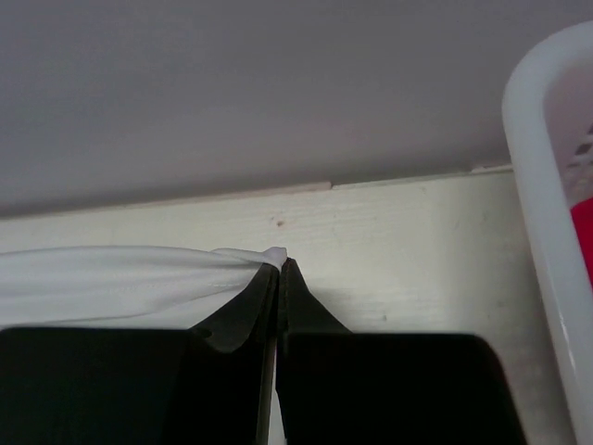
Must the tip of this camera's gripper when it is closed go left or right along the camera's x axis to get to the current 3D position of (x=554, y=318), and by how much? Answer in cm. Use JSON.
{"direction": "right", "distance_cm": 8.6}

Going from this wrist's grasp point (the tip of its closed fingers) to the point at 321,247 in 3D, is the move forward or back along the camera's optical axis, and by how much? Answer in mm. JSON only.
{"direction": "forward", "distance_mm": 85}

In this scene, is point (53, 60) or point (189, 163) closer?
point (53, 60)

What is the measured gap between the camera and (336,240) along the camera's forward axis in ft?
0.767

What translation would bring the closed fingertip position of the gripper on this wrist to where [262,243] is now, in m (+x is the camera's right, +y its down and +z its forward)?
(-0.016, -0.006, 0.094)

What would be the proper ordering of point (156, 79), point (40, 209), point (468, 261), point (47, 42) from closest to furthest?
point (47, 42) < point (156, 79) < point (468, 261) < point (40, 209)

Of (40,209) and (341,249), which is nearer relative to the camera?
(341,249)

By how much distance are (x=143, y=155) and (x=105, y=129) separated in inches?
1.14

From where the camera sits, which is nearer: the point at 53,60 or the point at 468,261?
the point at 53,60

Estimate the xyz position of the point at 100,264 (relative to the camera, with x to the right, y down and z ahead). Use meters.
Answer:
(-0.126, 0.023, 0.231)

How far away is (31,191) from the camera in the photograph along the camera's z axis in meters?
0.264

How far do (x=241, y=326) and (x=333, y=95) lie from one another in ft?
0.439

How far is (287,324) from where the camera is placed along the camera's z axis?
8.2 centimetres

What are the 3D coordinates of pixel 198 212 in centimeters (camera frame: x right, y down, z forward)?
(-7.0, -1.1, 26.1)

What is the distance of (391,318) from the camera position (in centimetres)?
21.2

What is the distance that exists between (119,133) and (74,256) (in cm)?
8.7

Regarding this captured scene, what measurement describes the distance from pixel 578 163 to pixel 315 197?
14.4cm

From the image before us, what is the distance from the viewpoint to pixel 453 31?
0.144 metres

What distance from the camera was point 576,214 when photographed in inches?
6.74

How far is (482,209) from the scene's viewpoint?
0.728ft

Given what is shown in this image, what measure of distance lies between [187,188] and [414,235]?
162 millimetres

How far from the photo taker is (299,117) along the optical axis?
0.193 meters

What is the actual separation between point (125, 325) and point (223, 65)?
6.92 inches

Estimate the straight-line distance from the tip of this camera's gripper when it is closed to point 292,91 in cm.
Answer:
8.6

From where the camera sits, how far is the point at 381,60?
0.157 metres

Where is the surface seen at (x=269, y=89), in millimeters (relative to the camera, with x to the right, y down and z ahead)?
(-13, -66, 172)

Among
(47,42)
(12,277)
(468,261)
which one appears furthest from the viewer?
(12,277)
